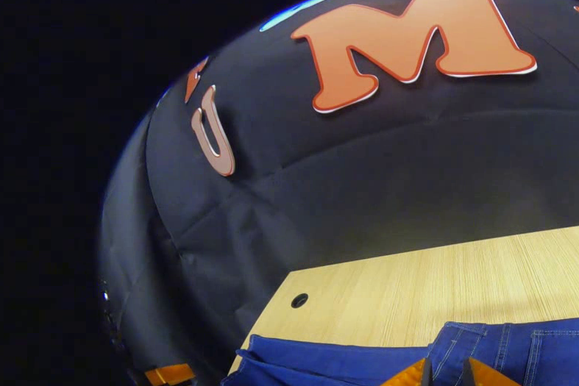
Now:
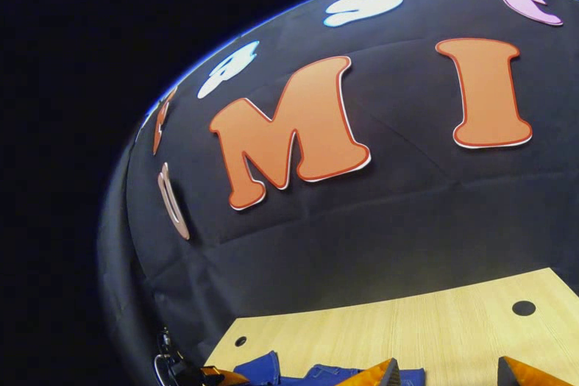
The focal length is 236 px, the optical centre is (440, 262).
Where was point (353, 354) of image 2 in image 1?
[486, 303]
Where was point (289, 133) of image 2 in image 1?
[428, 28]
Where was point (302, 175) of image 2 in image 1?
[442, 68]
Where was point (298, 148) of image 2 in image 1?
[440, 42]
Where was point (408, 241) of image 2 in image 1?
[559, 166]
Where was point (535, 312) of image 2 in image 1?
out of view
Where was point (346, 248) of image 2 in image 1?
[484, 166]
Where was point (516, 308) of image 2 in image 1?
out of view
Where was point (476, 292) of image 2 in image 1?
out of view
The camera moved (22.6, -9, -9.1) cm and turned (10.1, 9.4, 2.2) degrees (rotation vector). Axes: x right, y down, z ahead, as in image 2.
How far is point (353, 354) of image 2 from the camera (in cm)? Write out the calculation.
Same point in image 1: (486, 303)
Lens distortion: too large to triangulate
Estimated depth ≈ 48.0 cm
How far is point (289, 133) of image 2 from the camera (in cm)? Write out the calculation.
Same point in image 1: (428, 28)
Lens distortion: too large to triangulate
Estimated depth ≈ 32.0 cm
